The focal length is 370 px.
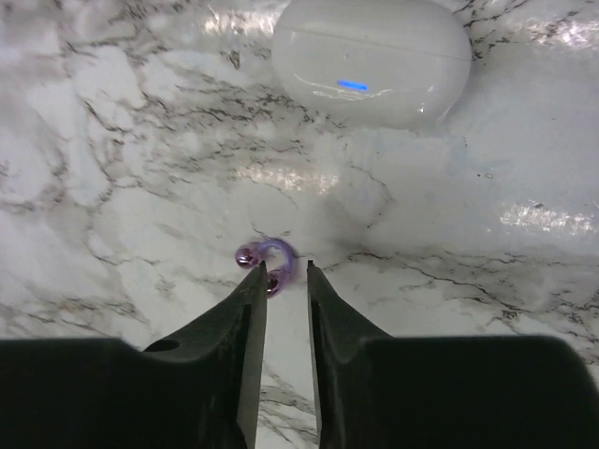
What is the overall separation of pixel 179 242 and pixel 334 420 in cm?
16.3

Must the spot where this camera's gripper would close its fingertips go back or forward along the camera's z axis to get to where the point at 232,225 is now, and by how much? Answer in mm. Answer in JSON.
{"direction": "forward", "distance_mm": 40}

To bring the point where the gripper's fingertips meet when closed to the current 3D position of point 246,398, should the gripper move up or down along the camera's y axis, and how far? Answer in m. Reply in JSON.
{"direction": "down", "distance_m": 0.028}

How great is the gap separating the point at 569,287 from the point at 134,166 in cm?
21.1

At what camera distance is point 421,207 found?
15.1 centimetres

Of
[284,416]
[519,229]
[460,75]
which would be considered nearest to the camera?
[460,75]

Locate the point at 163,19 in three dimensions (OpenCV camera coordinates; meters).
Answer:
(-0.061, -0.091, 0.159)

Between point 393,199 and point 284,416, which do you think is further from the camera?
point 284,416

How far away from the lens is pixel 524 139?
0.423 ft

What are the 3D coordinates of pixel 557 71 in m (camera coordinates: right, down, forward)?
(0.083, -0.051, 0.118)

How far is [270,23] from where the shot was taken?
0.14m

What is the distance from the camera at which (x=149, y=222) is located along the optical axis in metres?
0.21

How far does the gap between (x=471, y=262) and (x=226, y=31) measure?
0.459 ft

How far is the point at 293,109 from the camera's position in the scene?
6.08 inches

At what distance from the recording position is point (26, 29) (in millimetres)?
187

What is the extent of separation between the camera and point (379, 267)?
0.17 meters

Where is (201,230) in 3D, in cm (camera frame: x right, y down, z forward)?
(-5.4, 0.2, 19.7)

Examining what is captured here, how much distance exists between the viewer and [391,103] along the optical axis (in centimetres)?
11.8

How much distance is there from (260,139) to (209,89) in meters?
0.03

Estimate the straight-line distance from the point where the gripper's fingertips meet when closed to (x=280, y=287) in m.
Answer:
0.04

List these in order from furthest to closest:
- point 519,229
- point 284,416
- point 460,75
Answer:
1. point 284,416
2. point 519,229
3. point 460,75

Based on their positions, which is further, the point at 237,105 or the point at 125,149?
the point at 125,149

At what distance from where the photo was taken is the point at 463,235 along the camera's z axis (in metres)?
0.15

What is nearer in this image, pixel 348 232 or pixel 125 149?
pixel 348 232

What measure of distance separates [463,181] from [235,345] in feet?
0.35

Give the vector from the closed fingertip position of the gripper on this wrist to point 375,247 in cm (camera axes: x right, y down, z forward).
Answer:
(3.9, -1.0, 1.6)

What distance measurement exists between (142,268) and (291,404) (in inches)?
4.91
